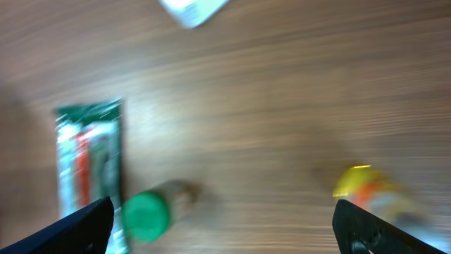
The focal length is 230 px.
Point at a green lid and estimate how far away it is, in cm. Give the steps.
Position in the image: (146, 215)
Edge pixels: (122, 216), (170, 216)
Size in pixels = 170 - 122 = 48 px
True size ≈ 6.7 cm
Distance = focal length * true size / size in pixels = 230 * 6.7 / 48 = 32.1 cm
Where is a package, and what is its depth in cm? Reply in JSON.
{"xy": [88, 123], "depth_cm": 41.8}
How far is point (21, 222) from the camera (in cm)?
47.9
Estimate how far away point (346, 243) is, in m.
0.09
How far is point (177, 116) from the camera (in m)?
0.38
